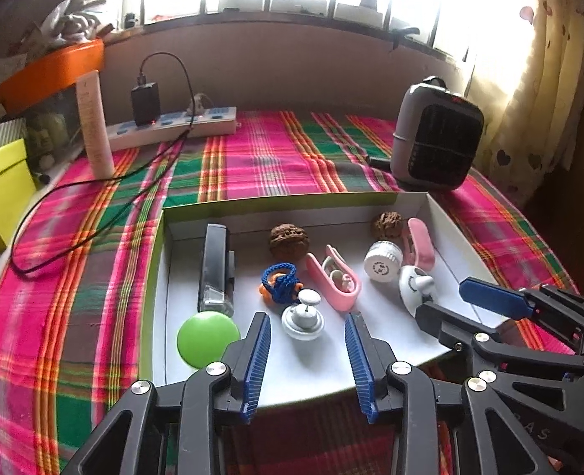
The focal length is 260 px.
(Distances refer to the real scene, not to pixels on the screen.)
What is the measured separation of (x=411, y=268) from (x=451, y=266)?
0.210 ft

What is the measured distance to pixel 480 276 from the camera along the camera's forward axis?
167mm

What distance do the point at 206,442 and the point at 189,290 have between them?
0.449ft

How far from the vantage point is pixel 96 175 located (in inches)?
10.36

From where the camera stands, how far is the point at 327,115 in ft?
1.603

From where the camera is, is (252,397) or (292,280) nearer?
(252,397)

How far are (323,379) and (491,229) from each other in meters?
0.292

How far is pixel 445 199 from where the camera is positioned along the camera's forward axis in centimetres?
29.5

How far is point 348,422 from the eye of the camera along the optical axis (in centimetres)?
11.6

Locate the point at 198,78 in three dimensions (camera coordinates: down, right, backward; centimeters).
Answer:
(-34.0, -20.3, -45.1)

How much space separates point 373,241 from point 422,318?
9.9 cm

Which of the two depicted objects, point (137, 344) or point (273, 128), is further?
point (273, 128)

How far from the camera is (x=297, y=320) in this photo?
0.471 feet

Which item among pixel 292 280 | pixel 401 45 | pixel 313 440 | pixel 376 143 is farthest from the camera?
pixel 401 45

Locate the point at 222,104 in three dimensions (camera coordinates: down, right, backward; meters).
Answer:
(-0.291, -0.155, -0.499)

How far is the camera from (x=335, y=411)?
12.1 centimetres

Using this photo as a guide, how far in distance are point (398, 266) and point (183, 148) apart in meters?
0.317

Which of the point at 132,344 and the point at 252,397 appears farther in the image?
the point at 132,344

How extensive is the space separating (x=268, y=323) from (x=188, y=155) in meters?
0.284

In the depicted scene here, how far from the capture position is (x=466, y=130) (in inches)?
9.46

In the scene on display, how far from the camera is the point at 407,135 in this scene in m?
0.262

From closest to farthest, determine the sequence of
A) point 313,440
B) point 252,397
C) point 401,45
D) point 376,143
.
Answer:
1. point 252,397
2. point 313,440
3. point 376,143
4. point 401,45

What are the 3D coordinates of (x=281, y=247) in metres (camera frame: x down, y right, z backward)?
(0.007, -0.007, -0.184)
